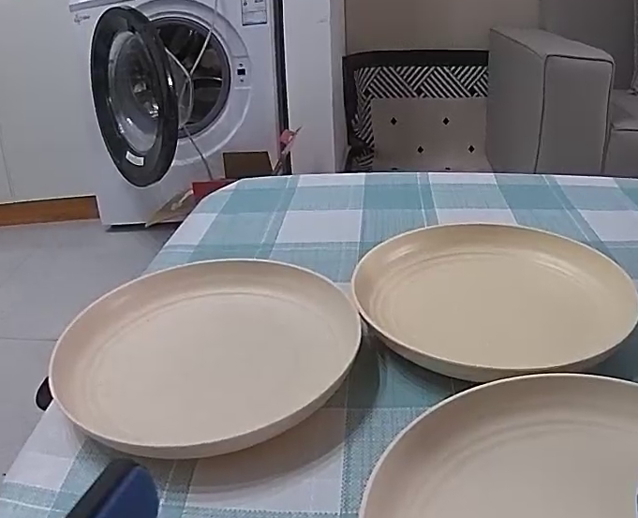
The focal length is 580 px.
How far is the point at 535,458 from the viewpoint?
25.2 cm

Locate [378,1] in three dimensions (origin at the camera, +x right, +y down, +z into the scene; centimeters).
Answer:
(18.9, -91.9, 189.7)

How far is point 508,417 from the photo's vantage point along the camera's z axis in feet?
0.888

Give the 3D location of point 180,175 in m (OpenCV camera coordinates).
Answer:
(-0.409, -0.245, 1.646)

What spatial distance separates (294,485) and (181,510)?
58 mm

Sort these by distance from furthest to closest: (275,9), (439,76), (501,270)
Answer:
(439,76), (275,9), (501,270)

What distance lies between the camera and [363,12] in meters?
1.924

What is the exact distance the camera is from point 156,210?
1688mm

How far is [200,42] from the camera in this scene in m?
1.496

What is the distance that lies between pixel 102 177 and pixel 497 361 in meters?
1.589

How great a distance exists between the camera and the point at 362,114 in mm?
2065

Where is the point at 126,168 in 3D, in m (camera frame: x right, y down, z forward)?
(-0.533, -0.251, 1.508)

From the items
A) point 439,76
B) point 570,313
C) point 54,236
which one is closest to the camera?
point 570,313

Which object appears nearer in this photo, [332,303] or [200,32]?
[332,303]

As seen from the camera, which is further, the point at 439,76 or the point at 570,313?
the point at 439,76

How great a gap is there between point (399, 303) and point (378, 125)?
1774 millimetres

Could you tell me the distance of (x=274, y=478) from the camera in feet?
0.887

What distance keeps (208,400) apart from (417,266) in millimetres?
192

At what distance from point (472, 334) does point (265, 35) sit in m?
1.302

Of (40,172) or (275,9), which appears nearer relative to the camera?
(275,9)

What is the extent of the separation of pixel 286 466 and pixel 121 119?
1.473m

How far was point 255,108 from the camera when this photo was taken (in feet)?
5.102

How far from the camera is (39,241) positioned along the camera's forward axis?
1.751m
